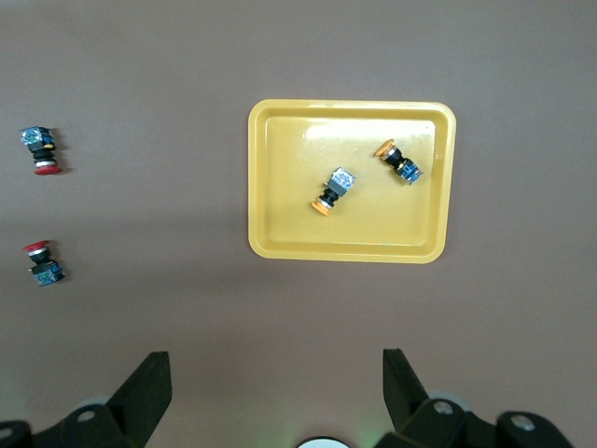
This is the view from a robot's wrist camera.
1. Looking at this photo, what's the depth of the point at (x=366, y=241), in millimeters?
639 millimeters.
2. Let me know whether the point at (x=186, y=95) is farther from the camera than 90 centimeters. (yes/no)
No.
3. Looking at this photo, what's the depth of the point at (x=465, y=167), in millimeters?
605 millimeters.
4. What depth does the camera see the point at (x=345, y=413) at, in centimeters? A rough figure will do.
70 centimeters.
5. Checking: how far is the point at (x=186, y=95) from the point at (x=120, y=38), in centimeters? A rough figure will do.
14 centimeters.
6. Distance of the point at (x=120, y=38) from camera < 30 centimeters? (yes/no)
No.
